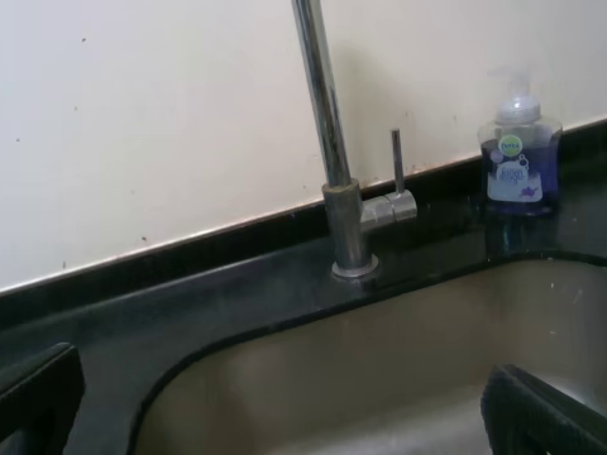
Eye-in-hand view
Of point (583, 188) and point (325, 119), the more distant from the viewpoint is point (583, 188).
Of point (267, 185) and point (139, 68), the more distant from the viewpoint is point (267, 185).
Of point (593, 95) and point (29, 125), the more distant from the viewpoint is point (593, 95).
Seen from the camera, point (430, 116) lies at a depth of 548 mm.
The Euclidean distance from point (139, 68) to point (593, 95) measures 599 mm.
